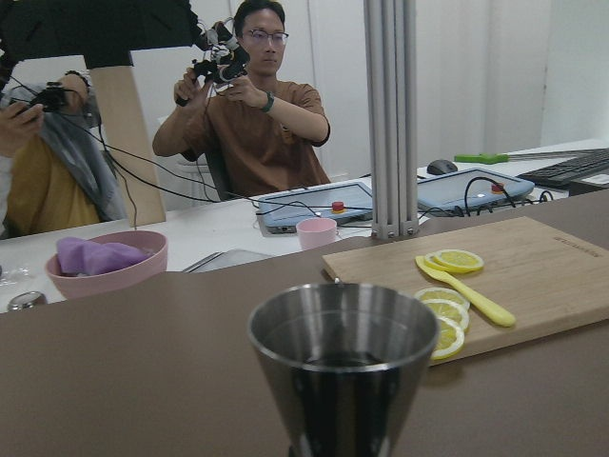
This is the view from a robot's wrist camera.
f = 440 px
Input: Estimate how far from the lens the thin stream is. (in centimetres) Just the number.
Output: Not in this picture
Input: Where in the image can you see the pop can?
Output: Not visible
